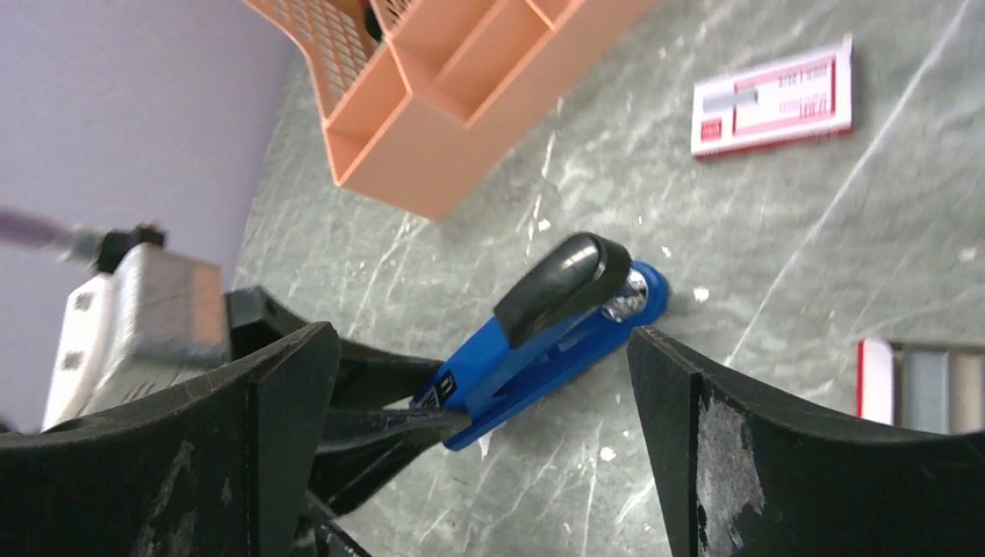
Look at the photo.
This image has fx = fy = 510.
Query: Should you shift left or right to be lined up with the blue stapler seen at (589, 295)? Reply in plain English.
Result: To reach the blue stapler, the hand has to go right.
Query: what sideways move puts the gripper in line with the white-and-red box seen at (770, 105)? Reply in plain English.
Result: Relative to the jaws, the side-to-side position of the white-and-red box seen at (770, 105) is 5.1 inches right.
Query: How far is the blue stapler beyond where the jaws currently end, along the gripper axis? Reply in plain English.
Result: Counting only the direction the gripper points, the blue stapler is ahead of the jaw tips by 2.1 inches.
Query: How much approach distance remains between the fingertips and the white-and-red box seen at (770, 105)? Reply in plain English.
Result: The fingertips would draw even with the white-and-red box seen at (770, 105) after a forward move of 5.1 inches.
